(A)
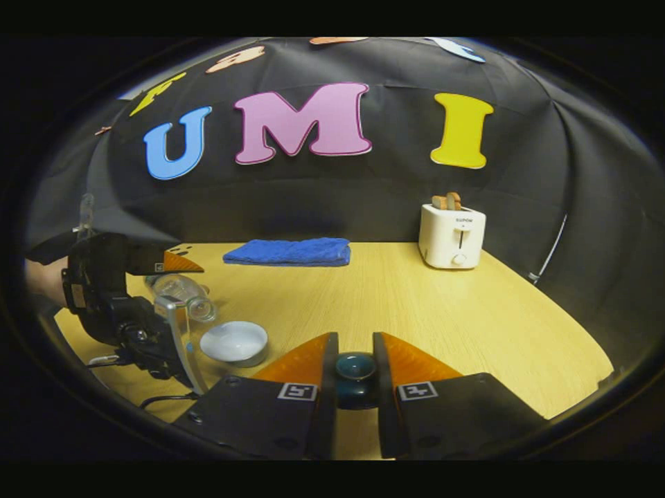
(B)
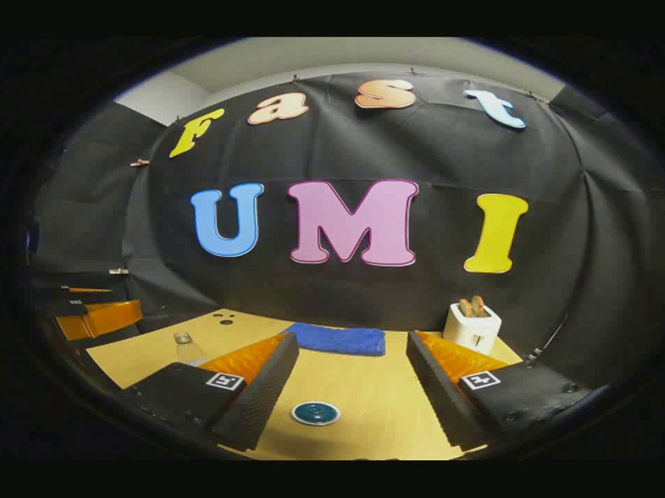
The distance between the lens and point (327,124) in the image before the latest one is 42.9 centimeters.
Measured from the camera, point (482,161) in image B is 44.6 centimeters away.
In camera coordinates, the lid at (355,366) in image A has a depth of 9.8 centimeters.
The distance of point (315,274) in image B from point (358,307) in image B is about 17.8 centimeters.
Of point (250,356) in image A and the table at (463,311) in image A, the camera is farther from the table at (463,311) in image A.
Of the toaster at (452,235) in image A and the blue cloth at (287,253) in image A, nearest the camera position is the toaster.
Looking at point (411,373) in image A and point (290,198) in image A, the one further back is point (290,198) in image A.
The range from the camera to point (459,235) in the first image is 37.7 centimeters.
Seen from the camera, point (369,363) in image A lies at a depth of 10.0 centimeters.
